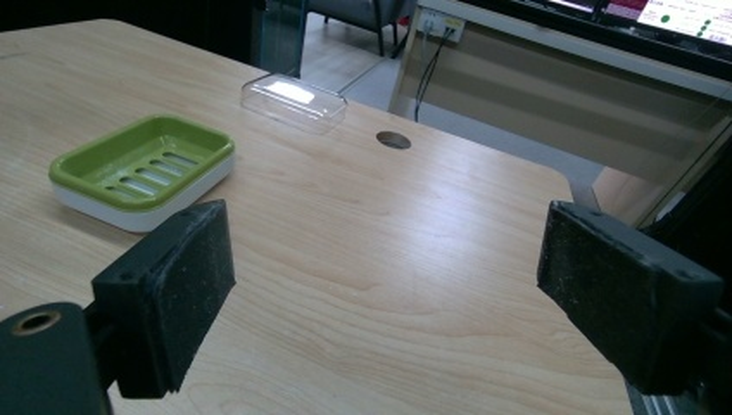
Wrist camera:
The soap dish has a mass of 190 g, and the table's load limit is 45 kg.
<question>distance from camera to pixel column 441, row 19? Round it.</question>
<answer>Roughly 135 centimeters.</answer>
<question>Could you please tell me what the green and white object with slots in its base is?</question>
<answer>A soap dish</answer>
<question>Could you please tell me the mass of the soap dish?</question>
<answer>190 g</answer>
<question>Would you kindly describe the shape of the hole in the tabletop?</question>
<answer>The hole in the tabletop is round.</answer>
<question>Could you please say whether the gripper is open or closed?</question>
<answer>The gripper is open.</answer>
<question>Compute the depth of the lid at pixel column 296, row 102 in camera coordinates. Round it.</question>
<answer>Roughly 49 centimeters.</answer>
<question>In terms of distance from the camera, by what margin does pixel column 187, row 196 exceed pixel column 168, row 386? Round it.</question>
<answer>Roughly 24 centimeters.</answer>
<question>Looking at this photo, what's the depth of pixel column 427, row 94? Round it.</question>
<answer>Roughly 152 centimeters.</answer>
